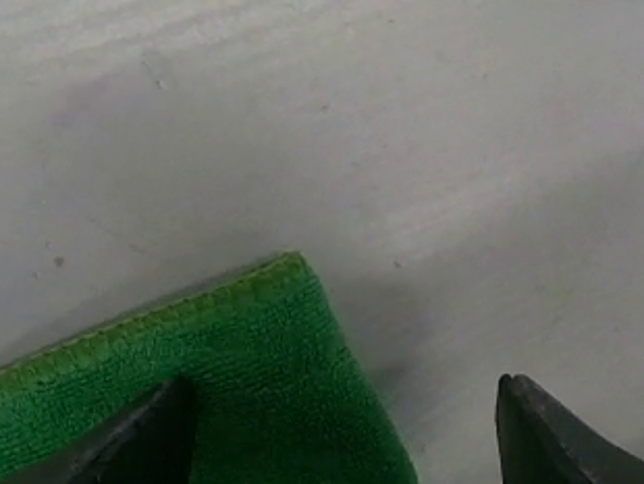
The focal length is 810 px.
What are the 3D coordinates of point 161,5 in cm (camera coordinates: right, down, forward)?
(-3.0, -4.4, 15.5)

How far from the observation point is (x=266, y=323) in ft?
0.512

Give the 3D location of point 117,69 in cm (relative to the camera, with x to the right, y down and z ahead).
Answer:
(-3.8, -3.2, 15.5)

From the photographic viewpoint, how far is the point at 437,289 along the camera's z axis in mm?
175

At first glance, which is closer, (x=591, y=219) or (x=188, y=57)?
(x=188, y=57)

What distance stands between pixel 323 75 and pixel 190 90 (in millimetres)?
26

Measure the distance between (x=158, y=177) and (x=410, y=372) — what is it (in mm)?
67

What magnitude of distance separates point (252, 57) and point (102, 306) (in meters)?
0.056

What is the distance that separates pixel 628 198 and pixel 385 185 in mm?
58

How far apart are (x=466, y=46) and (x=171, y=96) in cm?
6.1

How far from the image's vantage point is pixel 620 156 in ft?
0.586

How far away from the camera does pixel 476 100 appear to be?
170 mm

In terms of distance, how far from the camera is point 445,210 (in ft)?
0.565

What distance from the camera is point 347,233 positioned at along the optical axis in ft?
0.554

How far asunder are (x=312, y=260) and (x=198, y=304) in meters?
0.026

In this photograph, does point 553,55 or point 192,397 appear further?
point 553,55

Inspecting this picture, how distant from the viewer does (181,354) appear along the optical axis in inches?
6.10

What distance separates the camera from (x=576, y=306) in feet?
0.597

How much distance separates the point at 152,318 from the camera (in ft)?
0.513

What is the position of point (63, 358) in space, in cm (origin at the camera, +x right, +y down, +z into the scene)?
(-4.8, 2.2, 15.4)
